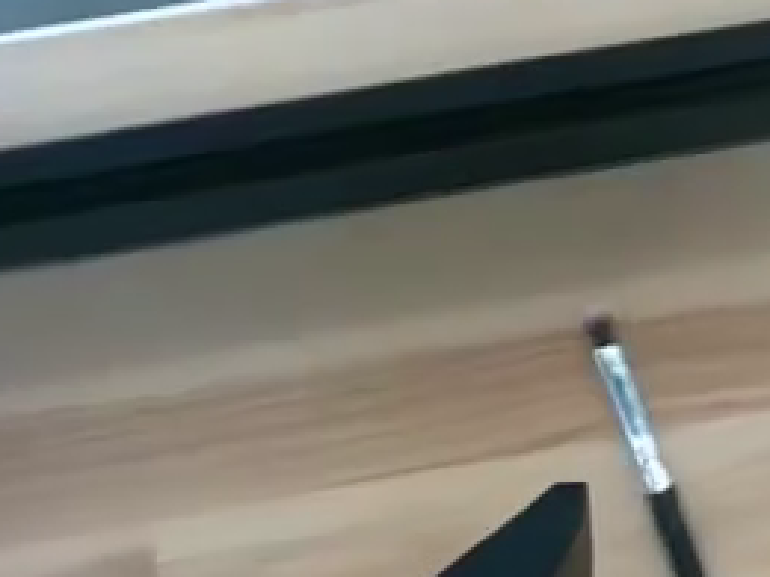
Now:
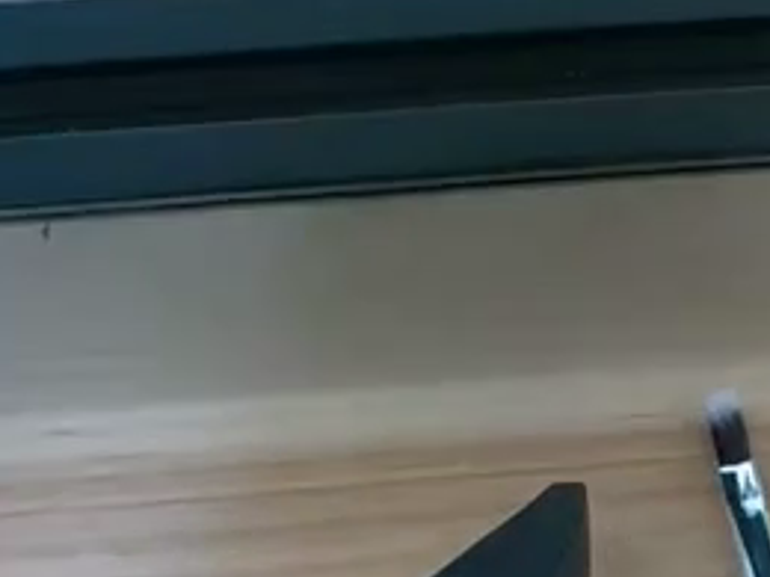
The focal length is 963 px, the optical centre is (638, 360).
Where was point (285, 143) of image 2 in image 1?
[322, 183]
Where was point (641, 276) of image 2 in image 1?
[538, 239]
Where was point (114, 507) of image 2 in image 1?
[231, 410]
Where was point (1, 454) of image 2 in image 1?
[159, 384]
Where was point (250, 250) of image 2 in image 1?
[299, 245]
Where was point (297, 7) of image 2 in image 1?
[322, 106]
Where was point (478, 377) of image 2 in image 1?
[445, 309]
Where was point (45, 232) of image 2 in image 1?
[173, 246]
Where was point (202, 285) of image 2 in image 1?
[272, 270]
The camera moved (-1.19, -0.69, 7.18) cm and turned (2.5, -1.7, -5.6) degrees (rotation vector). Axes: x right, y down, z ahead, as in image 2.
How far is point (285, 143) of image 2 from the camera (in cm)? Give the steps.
In image 1: (322, 183)
Lens distortion: small
Corrected for the turn = (322, 183) rotated by (-2.5, 1.7, 5.6) degrees = (372, 199)
Parallax in x = 372 − 285 = 87 px
Pixels from centre = 372 − 638 = -266 px
Depth = (focal length × move right − pixels from centre × move ahead) / parallax = (963 × (-1.19) − (-266) × 7.18) / 87 = (-1145.97 − (-1909.88)) / 87 = 763.91 / 87 = 8.8 cm
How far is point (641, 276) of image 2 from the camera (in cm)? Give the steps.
In image 1: (538, 239)
Lens distortion: small
Corrected for the turn = (538, 239) rotated by (-2.5, 1.7, 5.6) degrees = (577, 274)
Parallax in x = 577 − 641 = -64 px
Pixels from centre = 577 − 638 = -61 px
Depth = (focal length × move right − pixels from centre × move ahead) / parallax = (963 × (-1.19) − (-61) × 7.18) / (-64) = (-1145.97 − (-437.98)) / (-64) = -707.99 / (-64) = 11.1 cm
